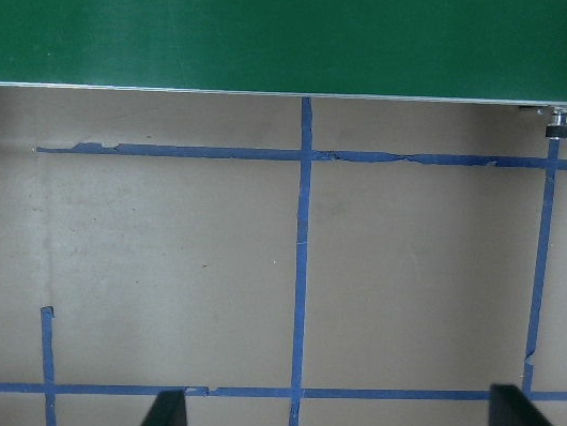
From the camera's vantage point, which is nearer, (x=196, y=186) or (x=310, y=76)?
(x=310, y=76)

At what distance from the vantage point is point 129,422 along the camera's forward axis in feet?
1.681

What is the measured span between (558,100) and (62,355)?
0.514 metres

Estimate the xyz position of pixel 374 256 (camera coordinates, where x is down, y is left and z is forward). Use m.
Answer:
(0.043, -0.091, 0.489)

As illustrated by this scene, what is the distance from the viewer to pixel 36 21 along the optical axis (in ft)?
1.266

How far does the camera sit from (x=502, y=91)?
394mm

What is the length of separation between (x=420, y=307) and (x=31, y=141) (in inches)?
16.13

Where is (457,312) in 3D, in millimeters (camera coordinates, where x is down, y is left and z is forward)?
(101, -177, 497)

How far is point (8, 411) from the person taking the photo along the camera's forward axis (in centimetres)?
51.0

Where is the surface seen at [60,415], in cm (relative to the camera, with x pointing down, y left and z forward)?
(20.8, 22.8, 51.1)

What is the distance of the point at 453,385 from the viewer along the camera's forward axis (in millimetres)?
508

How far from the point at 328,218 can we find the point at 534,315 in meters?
0.235

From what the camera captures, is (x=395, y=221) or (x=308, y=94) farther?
(x=395, y=221)

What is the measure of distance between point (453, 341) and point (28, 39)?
0.470 metres

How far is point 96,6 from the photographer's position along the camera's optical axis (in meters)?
0.385

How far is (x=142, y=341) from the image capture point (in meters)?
0.500

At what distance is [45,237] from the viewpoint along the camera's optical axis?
1.590 feet

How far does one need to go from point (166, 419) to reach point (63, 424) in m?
0.462

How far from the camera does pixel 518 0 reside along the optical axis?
1.279ft

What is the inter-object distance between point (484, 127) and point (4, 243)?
0.476m

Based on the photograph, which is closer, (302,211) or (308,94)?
(308,94)
